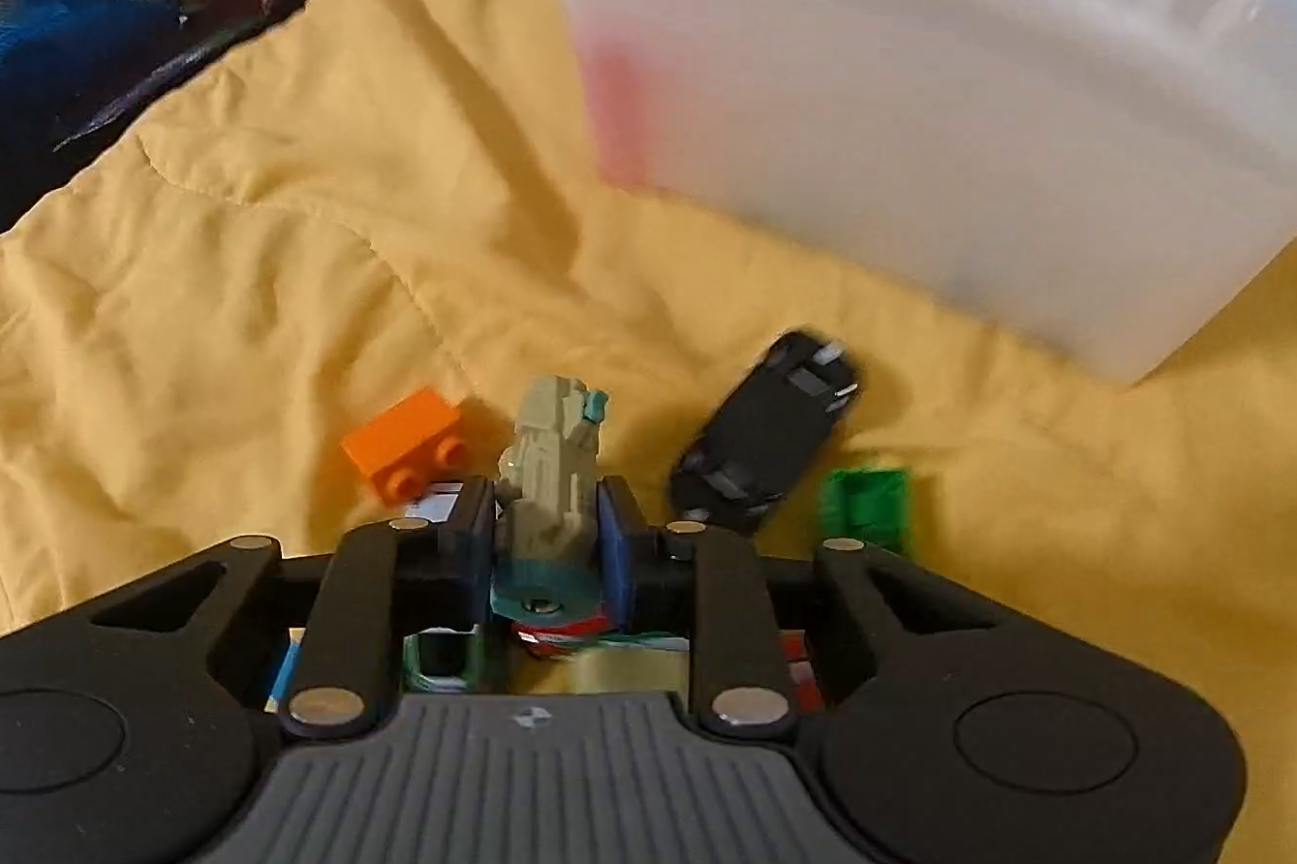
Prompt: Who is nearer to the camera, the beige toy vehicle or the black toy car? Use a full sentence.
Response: Looking at the beige toy vehicle and the black toy car, the camera sits closer to the beige toy vehicle.

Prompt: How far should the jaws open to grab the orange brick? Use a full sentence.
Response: In reality, the orange brick is 0.031m wide.

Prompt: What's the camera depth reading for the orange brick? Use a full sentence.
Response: The camera sees the orange brick at a depth of 0.190m.

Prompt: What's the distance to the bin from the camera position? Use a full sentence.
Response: The bin is at a depth of 0.159m.

